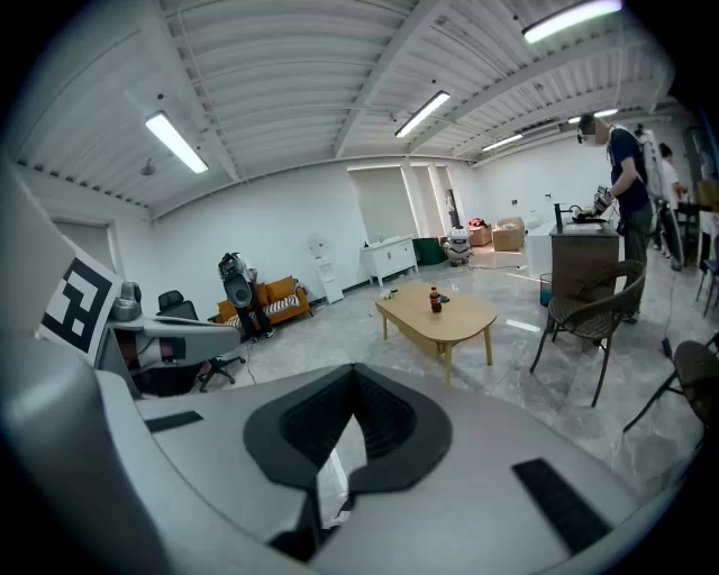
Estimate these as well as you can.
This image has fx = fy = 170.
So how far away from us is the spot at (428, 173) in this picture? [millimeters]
4159 millimeters
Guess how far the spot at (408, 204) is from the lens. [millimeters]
3996 millimeters
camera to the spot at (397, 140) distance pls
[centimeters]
309.0 centimeters
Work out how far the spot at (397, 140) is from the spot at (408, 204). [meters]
1.550 meters
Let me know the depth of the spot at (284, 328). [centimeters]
259.2 centimeters
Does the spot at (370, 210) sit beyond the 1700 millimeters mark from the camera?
yes
